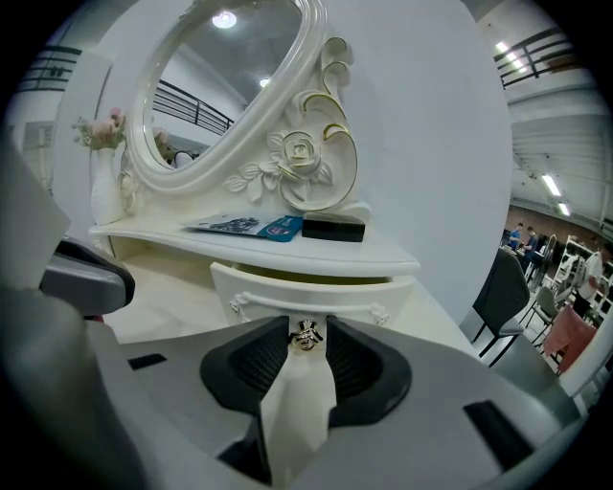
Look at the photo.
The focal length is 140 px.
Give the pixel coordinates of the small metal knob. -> (306, 336)
